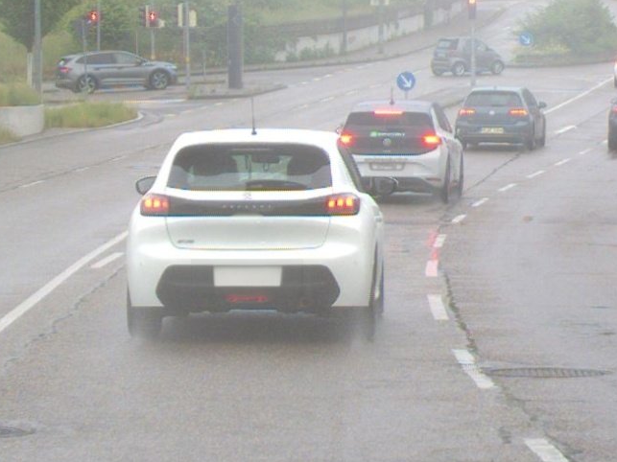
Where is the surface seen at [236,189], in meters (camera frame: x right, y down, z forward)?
(-0.47, -0.27, 21.62)

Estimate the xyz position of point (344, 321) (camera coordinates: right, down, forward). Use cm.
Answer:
(24, 60, 2186)

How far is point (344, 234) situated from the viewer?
21454 mm

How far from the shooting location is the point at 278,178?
70.5 ft

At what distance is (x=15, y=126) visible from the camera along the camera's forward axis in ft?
250

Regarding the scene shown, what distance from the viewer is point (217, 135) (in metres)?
22.6

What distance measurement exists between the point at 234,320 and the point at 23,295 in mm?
5994

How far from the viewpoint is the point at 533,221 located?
32324 millimetres

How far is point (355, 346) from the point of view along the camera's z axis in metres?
21.5

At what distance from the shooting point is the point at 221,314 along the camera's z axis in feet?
72.8

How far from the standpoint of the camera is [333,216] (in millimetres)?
21479

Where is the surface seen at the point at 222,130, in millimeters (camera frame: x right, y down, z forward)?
(-597, -685, 22635)

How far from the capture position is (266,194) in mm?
21509
